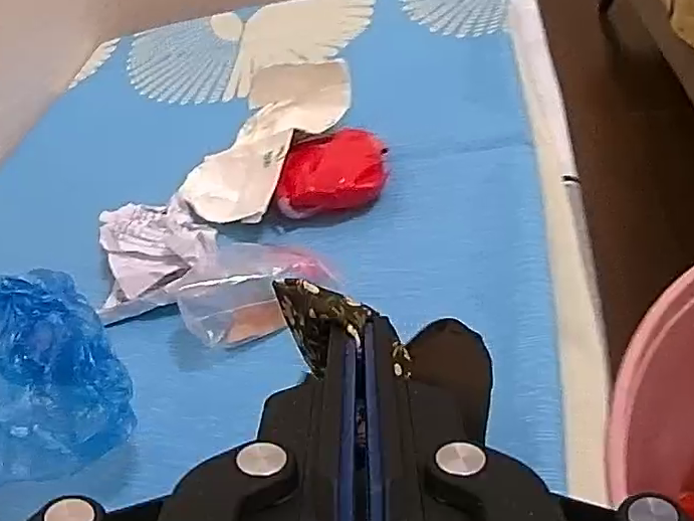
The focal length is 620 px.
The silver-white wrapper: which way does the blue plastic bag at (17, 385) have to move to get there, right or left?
right
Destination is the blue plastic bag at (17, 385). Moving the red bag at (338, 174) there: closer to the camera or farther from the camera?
closer
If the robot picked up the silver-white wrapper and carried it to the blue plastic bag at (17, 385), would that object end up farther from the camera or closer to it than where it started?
closer
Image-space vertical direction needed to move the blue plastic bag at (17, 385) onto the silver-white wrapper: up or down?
up
